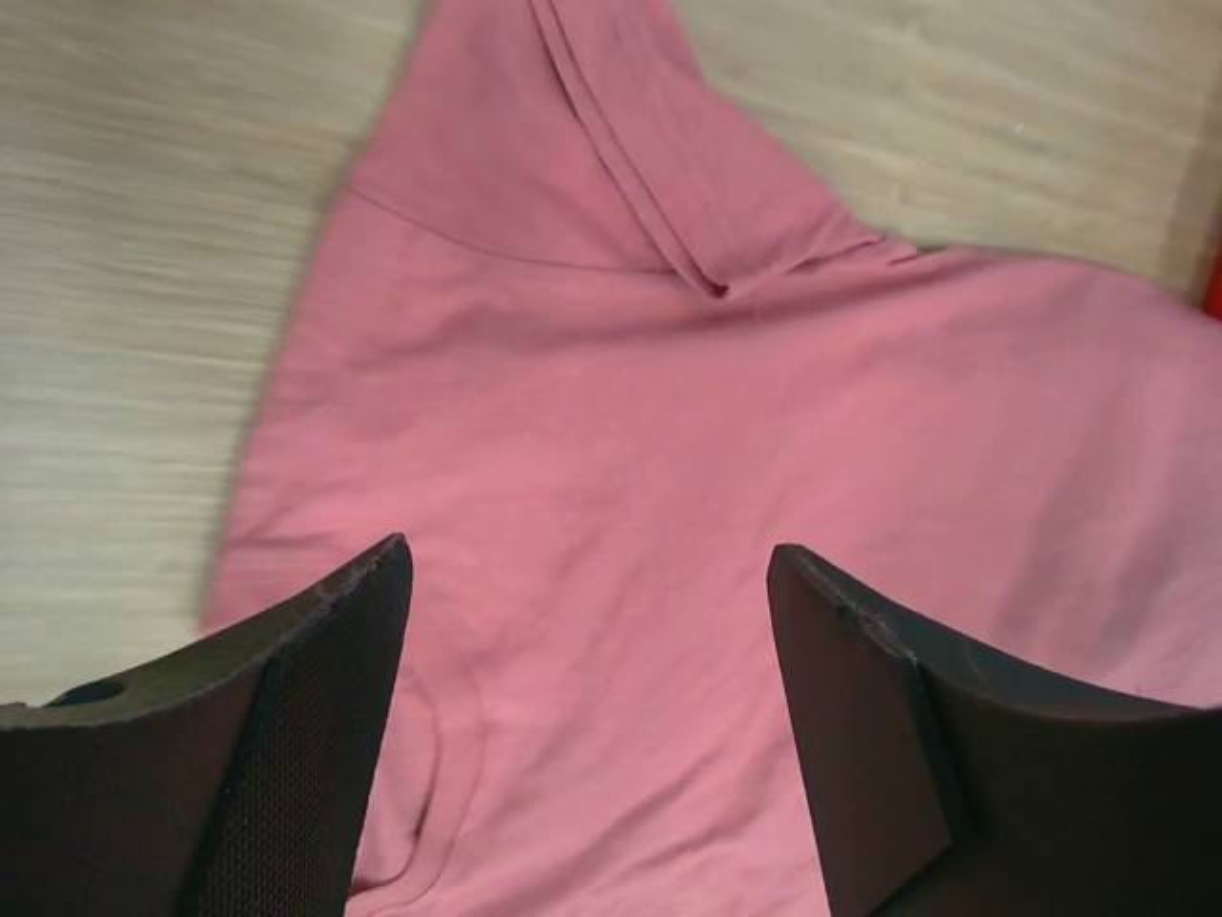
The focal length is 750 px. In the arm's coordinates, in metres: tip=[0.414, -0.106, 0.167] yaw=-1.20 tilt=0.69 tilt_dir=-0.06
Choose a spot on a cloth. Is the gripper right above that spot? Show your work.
Cloth: pixel (604, 354)
Spot straight below the gripper: (471, 418)
Gap right in the image ≈ 0.051 m
Gap up in the image ≈ 0.022 m
Image right, in the arm's axes = (cos(yaw), sin(yaw)) = (cos(-1.20), sin(-1.20)) = (0.362, -0.932)
Image up, in the arm's axes = (-sin(yaw), cos(yaw)) = (0.932, 0.362)
Move = gap right · image right + gap up · image up = 0.051 · (0.362, -0.932) + 0.022 · (0.932, 0.362) = (0.039, -0.040) m
Goal = tip + move = (0.414, -0.106) + (0.039, -0.040) = (0.453, -0.146) m
Distance to move = √(0.039² + (-0.040)²) = 0.056 m
Lined up (within 0.02 m)? 0.056 ≥ 0.02, so no
